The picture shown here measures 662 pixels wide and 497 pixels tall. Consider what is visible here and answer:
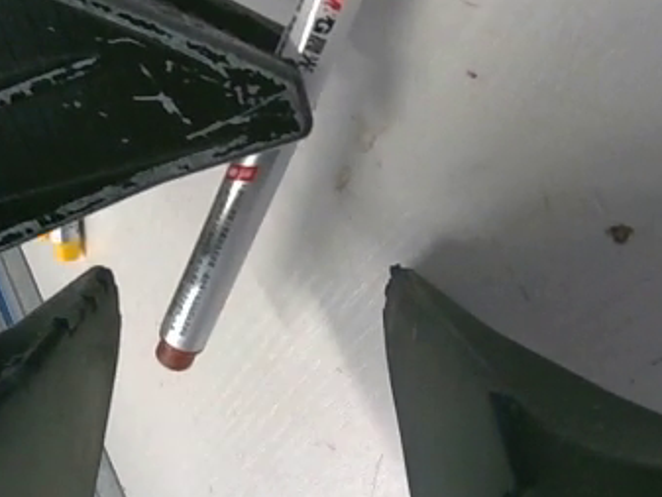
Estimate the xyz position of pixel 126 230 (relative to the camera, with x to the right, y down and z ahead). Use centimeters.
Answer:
(-6.6, -0.6, 24.3)

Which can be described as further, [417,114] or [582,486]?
[417,114]

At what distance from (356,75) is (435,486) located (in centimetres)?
7.9

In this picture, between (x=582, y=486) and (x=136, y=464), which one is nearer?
(x=582, y=486)

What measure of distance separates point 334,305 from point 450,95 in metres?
0.058

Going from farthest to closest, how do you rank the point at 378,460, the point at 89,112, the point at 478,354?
1. the point at 378,460
2. the point at 89,112
3. the point at 478,354

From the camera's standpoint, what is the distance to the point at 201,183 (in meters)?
0.203

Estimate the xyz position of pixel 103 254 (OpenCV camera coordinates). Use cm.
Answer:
(-7.9, 0.2, 26.1)

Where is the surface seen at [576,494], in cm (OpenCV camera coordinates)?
(2.0, 2.0, 6.5)

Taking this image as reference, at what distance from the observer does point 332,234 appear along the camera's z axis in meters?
0.168

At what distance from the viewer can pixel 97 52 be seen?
0.116 meters

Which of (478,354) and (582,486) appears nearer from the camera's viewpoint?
(582,486)

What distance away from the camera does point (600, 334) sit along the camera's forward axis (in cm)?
12.5

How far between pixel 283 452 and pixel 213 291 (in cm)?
6.5

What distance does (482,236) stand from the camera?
137 mm

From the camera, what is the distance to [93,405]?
12.3cm

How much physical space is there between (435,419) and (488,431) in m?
0.026

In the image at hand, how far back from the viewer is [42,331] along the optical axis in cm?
10.4

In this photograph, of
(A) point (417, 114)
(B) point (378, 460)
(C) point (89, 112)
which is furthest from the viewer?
(B) point (378, 460)

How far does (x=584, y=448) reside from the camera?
2.63 inches

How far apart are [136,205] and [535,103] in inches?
5.74

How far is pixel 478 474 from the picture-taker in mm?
91

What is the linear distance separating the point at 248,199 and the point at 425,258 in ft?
0.117
